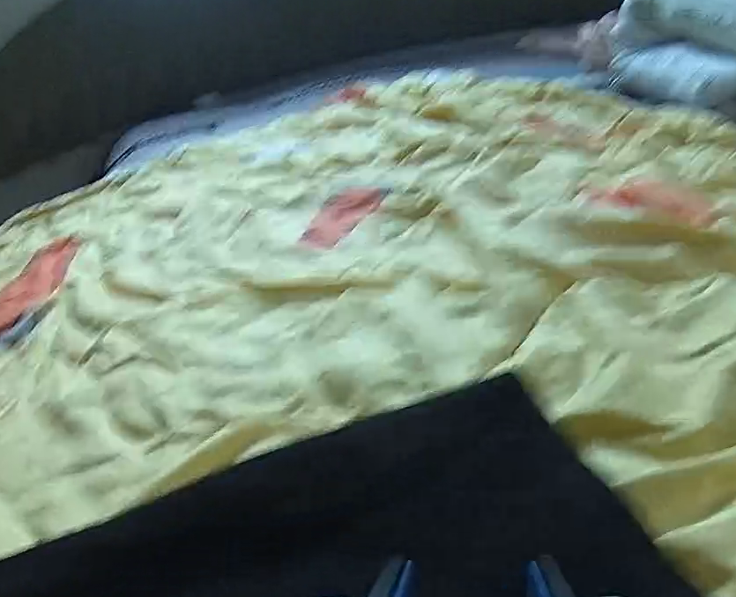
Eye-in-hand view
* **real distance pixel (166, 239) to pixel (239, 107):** 79 cm
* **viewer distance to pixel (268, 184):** 53 cm
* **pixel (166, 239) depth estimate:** 48 cm
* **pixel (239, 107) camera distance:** 119 cm
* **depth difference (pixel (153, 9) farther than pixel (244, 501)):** 109 cm
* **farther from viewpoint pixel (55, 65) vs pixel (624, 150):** pixel (55, 65)
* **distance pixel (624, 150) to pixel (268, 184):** 28 cm
